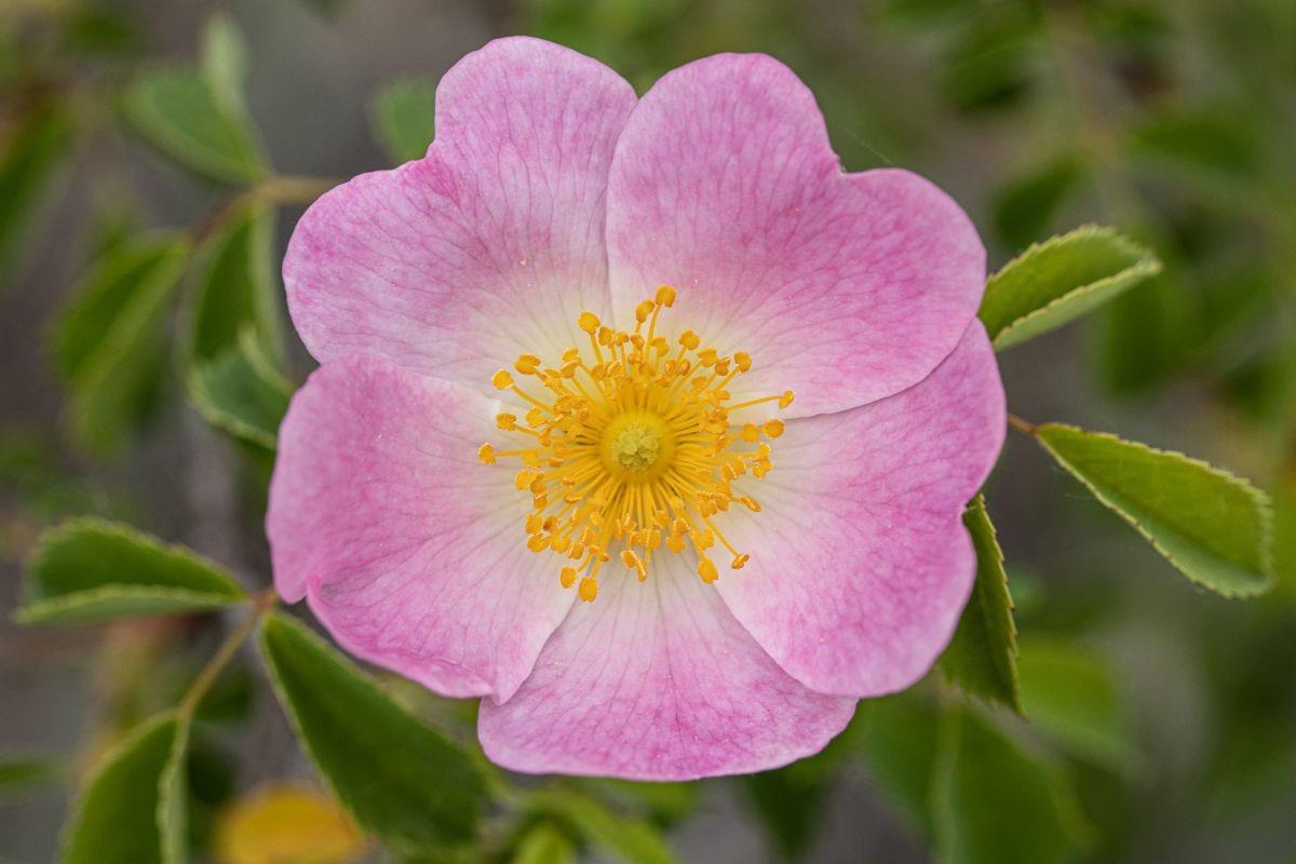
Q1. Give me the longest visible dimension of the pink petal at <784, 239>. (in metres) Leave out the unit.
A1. 0.023

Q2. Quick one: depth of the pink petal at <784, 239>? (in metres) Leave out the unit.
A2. 0.108

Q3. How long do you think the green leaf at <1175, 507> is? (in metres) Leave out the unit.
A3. 0.016

